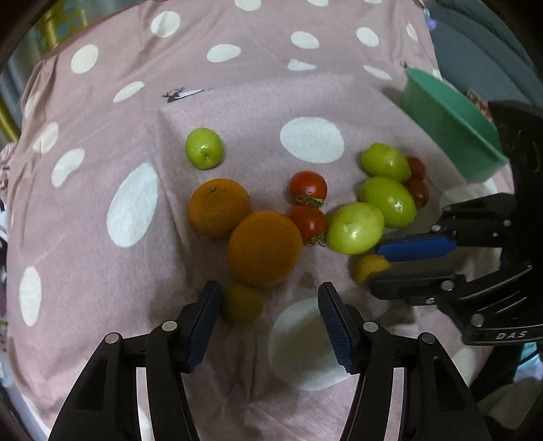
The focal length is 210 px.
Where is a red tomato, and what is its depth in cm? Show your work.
Position in the image: (308, 189)
Edge pixels: (289, 184), (327, 191)
Span in pixels = √((327 - 289)² + (191 - 184)²) = 39 px
Real span ≈ 2.9 cm
Distance from the camera = focal length × real span / span in pixels = 210 × 2.9 / 39 = 15.6 cm
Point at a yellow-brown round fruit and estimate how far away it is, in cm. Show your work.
Position in the image: (264, 245)
Edge pixels: (245, 283), (281, 214)
Span in pixels = √((281 - 245)² + (283 - 214)²) = 78 px
Real span ≈ 4.5 cm
Distance from the camera = focal length × real span / span in pixels = 210 × 4.5 / 78 = 12.1 cm
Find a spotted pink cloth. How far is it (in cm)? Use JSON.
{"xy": [293, 83], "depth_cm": 21.2}
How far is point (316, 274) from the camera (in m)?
0.143
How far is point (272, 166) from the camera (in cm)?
18.5
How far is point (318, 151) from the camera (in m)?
0.192
